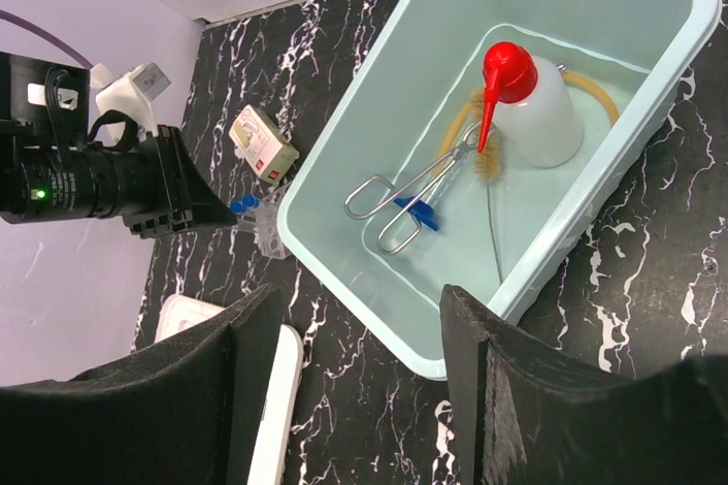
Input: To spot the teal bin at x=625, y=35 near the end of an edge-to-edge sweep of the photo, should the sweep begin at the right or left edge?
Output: left
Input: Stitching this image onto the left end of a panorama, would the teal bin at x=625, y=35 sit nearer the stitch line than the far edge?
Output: yes
